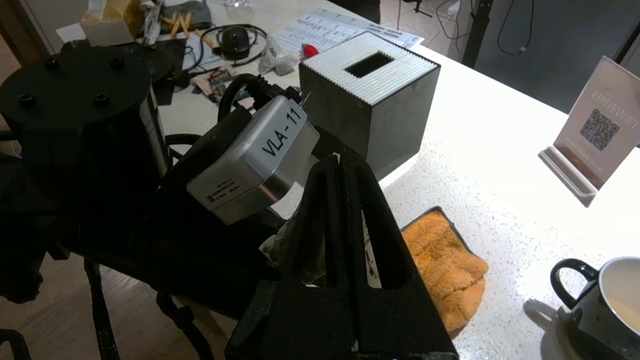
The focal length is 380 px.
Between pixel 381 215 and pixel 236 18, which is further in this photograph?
pixel 236 18

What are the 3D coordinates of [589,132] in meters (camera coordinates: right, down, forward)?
(0.376, -0.067, 0.541)

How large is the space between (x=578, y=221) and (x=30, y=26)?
7.206ft

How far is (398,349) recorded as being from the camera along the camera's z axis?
0.069 m

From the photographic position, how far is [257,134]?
0.144m

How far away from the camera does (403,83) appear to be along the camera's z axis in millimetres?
477

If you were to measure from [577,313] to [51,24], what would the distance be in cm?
219.8

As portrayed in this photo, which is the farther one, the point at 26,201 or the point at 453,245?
the point at 453,245

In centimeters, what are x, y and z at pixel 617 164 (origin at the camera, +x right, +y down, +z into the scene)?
(39.3, -2.0, 51.3)

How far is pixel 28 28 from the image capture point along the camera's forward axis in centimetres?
169.8

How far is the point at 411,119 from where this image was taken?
530 millimetres

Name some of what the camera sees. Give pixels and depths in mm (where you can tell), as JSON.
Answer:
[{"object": "black tissue box", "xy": [369, 100], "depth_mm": 455}, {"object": "QR sign", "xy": [608, 123], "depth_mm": 509}, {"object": "tea bag", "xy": [286, 245]}]

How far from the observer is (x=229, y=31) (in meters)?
0.848

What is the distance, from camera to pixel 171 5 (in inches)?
39.06

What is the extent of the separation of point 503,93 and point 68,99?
72.4 centimetres

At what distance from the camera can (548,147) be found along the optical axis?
625 mm

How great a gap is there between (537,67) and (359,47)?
1.469 meters

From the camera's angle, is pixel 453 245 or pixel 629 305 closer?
pixel 629 305
